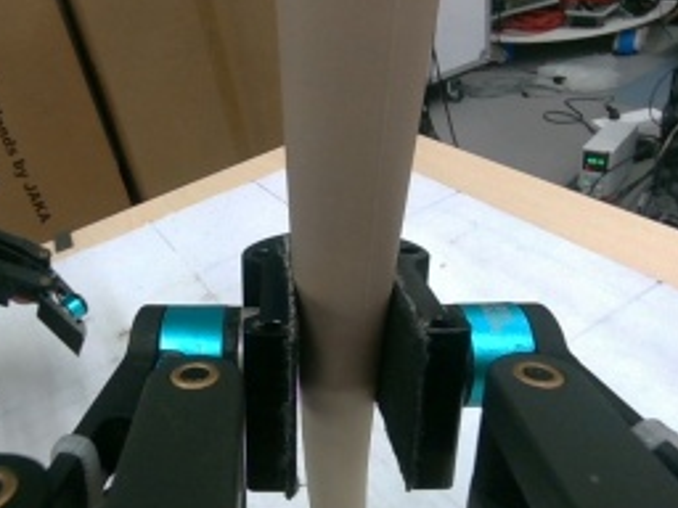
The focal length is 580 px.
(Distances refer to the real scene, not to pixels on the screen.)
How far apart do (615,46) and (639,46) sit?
0.337 feet

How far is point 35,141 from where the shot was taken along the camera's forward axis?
1769 mm

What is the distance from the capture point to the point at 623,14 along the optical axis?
9.215 feet

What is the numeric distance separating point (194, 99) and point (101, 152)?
1.211 feet

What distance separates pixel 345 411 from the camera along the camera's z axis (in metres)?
0.104

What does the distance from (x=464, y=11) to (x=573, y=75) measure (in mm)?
543

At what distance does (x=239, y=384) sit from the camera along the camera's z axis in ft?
0.220

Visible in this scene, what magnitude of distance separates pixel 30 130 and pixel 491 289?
1.762 metres

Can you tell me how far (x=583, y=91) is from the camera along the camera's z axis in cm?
247.5

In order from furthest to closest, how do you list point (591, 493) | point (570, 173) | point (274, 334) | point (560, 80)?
point (560, 80) → point (570, 173) → point (274, 334) → point (591, 493)

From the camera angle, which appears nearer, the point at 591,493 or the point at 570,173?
the point at 591,493

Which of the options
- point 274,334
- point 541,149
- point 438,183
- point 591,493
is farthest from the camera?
point 541,149

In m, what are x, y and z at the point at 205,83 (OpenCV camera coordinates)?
(-0.457, -0.582, 1.926)

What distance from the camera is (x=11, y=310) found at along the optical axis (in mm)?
509

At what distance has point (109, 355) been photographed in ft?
1.433

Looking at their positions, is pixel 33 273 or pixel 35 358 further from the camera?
pixel 35 358

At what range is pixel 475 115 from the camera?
244.0cm

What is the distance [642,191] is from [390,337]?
5.950 ft

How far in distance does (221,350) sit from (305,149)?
31 millimetres

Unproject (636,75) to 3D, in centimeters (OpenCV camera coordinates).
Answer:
(121.4, -73.5, 252.8)

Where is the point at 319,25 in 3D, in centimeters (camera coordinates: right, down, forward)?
(-0.2, -2.5, 6.2)

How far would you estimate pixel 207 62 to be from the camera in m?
1.902

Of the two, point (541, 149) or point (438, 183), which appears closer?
point (438, 183)
